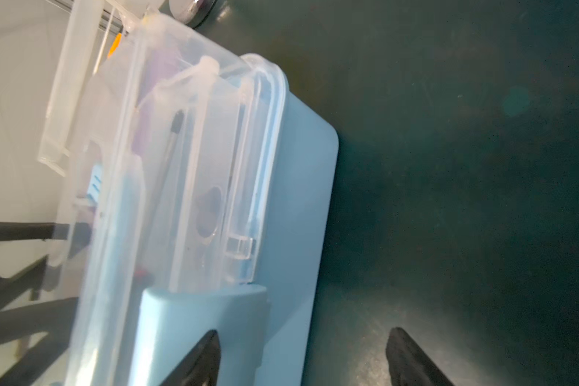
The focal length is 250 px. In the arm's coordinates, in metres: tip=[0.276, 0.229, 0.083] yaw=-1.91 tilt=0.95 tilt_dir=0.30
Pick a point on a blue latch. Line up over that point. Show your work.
Blue latch: at (203, 317)
Spot straight below the gripper: (374, 321)
Offset right in the image: about -0.027 m
Offset up in the image: about 0.011 m
Image right, in the arm's axes = (cos(yaw), sin(yaw)) = (cos(-1.91), sin(-1.91)) = (-0.333, -0.943)
Image up, in the arm's axes = (-sin(yaw), cos(yaw)) = (0.943, -0.333)
Move = offset right * image right + offset up * image up = -0.027 * (-0.333, -0.943) + 0.011 * (0.943, -0.333) = (0.019, 0.022) m
Target = tip + move = (0.276, 0.229) + (0.019, 0.022) = (0.295, 0.251) m
Length of the move = sqrt(0.019^2 + 0.022^2) = 0.029 m
Lined up to begin with (within 0.02 m)? 0.029 >= 0.02, so no
